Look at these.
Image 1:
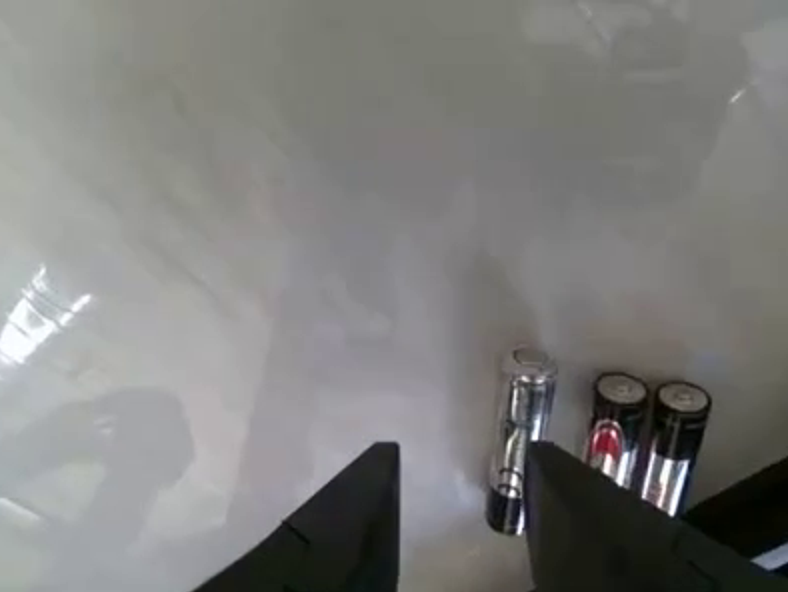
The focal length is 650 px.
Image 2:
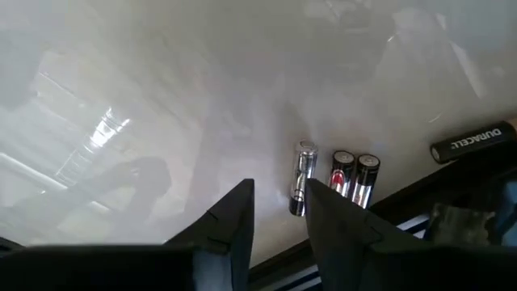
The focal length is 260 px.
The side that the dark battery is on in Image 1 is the right.
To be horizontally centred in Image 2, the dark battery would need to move left.
